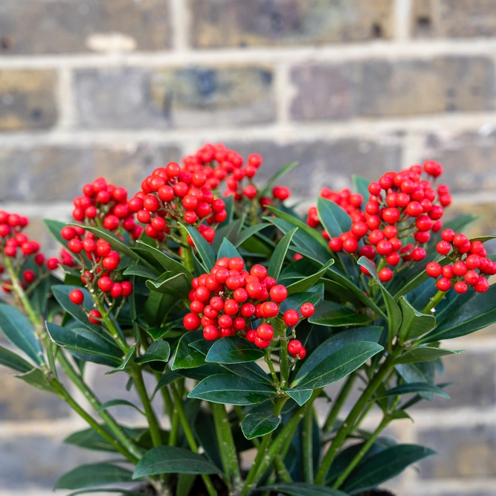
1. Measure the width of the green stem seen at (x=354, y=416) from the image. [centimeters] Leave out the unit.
0.6
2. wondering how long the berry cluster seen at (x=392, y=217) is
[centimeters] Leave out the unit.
7.4
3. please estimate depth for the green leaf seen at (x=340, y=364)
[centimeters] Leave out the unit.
44.2
